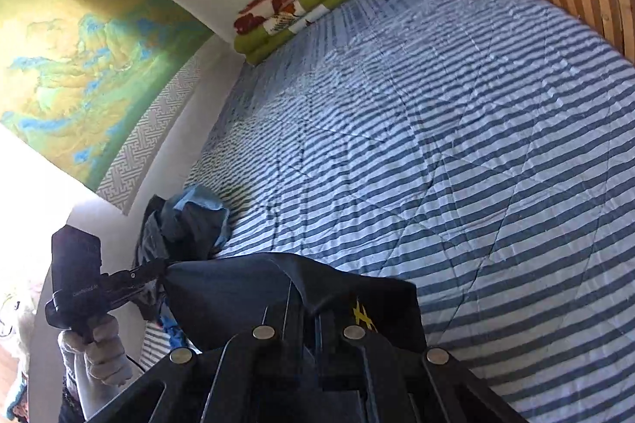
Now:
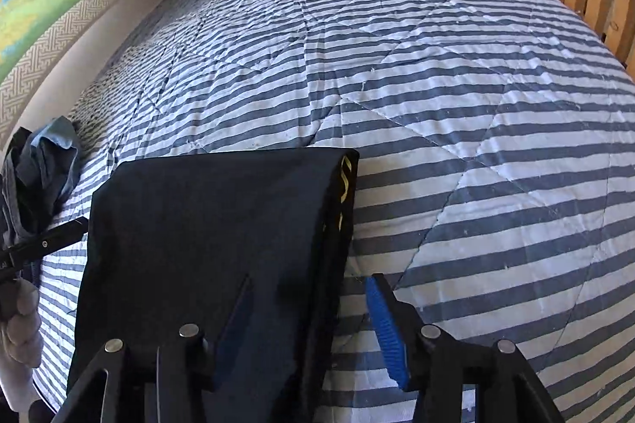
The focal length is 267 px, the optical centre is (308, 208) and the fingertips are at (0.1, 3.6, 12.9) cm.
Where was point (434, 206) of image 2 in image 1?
[503, 206]
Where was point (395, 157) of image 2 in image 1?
[479, 184]
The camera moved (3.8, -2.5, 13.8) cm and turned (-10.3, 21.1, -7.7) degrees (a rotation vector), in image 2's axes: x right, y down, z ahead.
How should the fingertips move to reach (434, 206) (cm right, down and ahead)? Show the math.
In image 1: (503, 206)
Lens distortion: too large to triangulate
Depth by eye ≈ 13.7 cm
Right of the camera ≈ 7.1 cm
Down from the camera ≈ -0.1 cm
From the fingertips = (right, down, depth) − fingertips = (7.1, -0.1, 13.7) − (0.1, 3.6, 12.9) = (7.0, -3.7, 0.8) cm
Between the fingers? no
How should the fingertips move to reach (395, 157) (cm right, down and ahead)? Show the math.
In image 1: (479, 184)
Lens distortion: too large to triangulate
Depth by eye ≈ 15.8 cm
Right of the camera ≈ 5.4 cm
Down from the camera ≈ -3.2 cm
From the fingertips = (right, down, depth) − fingertips = (5.4, -3.2, 15.8) − (0.1, 3.6, 12.9) = (5.3, -6.8, 2.9) cm
Between the fingers? no
